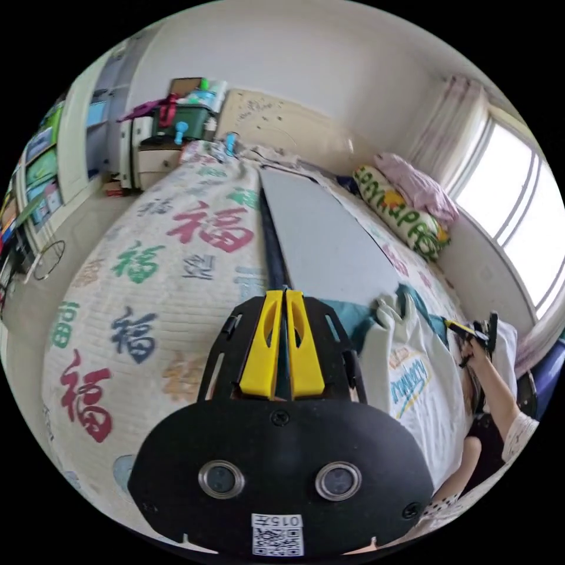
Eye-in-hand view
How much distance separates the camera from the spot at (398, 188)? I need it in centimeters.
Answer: It's about 132.4 cm away.
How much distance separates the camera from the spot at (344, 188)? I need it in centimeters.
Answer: It's about 182.1 cm away.
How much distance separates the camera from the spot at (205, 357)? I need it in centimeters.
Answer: It's about 26.0 cm away.
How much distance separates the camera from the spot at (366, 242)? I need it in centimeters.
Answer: It's about 79.8 cm away.
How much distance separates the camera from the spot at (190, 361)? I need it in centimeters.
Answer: It's about 25.4 cm away.
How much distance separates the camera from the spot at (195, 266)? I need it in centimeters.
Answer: It's about 38.2 cm away.
